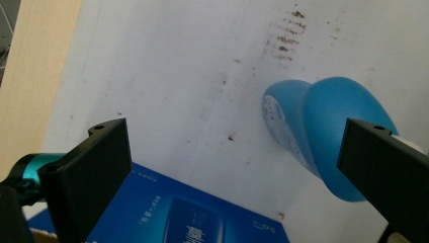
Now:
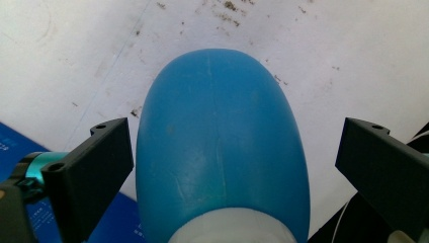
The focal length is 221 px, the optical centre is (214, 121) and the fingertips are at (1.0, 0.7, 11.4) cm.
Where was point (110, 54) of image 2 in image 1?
[208, 100]
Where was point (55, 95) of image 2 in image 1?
[174, 138]
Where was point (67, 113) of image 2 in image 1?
[184, 149]
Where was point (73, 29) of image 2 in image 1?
[182, 91]
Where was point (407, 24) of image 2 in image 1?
[416, 25]
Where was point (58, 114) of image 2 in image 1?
[178, 152]
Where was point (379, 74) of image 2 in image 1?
[407, 64]
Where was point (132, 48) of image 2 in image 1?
[222, 93]
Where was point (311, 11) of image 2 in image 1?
[340, 36]
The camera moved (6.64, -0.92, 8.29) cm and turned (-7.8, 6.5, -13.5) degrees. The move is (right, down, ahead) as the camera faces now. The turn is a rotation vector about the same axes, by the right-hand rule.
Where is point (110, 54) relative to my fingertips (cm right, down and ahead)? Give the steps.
In image 1: (208, 100)
Lens distortion: small
Corrected for the turn = (208, 100) rotated by (7.8, -6.5, 13.5) degrees = (191, 65)
Parallax in x = 191 − 110 = 81 px
Pixels from centre = 191 − 214 = -23 px
Depth = (focal length × move right − pixels from centre × move ahead) ÷ parallax = (221 × 6.64 − (-23) × 8.29) ÷ 81 = (1467.44 − (-190.67)) ÷ 81 = 1658.11 ÷ 81 = 20.5 cm
Right of the camera = (x − centre x) × depth ÷ focal length = (110 − 214) × 20.5 ÷ 221 = -9.6 cm
Down from the camera = (y − centre y) × depth ÷ focal length = (54 − 121) × 20.5 ÷ 221 = -6.2 cm
From the fingertips = (right, down, depth) − fingertips = (-9.6, -6.2, 20.5) − (1.0, 0.7, 11.4) = (-10.6, -6.9, 9.1) cm
If I closed now, would that point be between the fingertips? no
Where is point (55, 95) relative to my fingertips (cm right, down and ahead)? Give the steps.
In image 1: (174, 138)
Lens distortion: small
Corrected for the turn = (174, 138) rotated by (7.8, -6.5, 13.5) degrees = (148, 95)
Parallax in x = 148 − 55 = 93 px
Pixels from centre = 148 − 214 = -66 px
Depth = (focal length × move right − pixels from centre × move ahead) ÷ parallax = (221 × 6.64 − (-66) × 8.29) ÷ 93 = (1467.44 − (-547.14)) ÷ 93 = 2014.58 ÷ 93 = 21.7 cm
Right of the camera ≈ -15.9 cm
Down from the camera ≈ -2.6 cm
From the fingertips = (right, down, depth) − fingertips = (-15.9, -2.6, 21.7) − (1.0, 0.7, 11.4) = (-16.9, -3.3, 10.3) cm
If I closed now, would that point be between the fingertips? no
